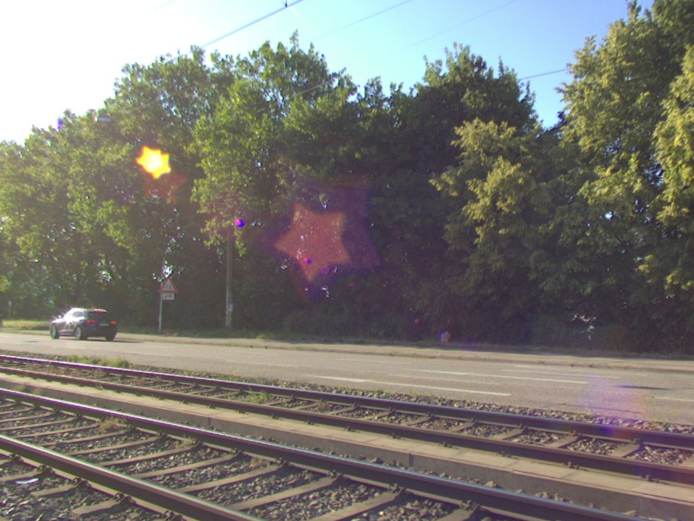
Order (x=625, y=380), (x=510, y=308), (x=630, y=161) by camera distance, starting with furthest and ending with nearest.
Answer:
(x=510, y=308), (x=630, y=161), (x=625, y=380)

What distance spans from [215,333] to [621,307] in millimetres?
26611

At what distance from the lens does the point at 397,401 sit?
395 inches

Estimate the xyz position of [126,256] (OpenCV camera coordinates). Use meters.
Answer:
(-14.41, -0.25, 44.48)

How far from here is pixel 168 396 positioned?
38.6 ft

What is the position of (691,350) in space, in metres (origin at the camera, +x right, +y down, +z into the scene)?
(10.71, 2.72, 20.18)

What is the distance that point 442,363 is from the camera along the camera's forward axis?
71.9 ft

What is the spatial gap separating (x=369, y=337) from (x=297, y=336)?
480cm

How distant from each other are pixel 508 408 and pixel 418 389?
3.17 metres

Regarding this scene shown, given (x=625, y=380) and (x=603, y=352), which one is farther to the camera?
(x=603, y=352)

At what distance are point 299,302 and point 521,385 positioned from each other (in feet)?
74.1

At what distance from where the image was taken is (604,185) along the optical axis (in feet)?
69.6

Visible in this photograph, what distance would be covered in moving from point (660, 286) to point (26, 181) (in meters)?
49.3

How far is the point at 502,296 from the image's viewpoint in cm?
2444

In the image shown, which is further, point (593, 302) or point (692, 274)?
point (593, 302)

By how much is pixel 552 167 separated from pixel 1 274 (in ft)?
160

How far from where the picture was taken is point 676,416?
9181 mm

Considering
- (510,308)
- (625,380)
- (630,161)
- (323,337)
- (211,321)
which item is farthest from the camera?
(211,321)

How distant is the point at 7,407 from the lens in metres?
10.2

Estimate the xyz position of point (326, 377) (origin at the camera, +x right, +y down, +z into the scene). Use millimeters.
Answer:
(-483, 2696, 15773)

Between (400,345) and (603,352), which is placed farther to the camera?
(400,345)

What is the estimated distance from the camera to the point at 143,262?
4409 centimetres

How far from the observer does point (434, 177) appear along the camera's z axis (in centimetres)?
3026
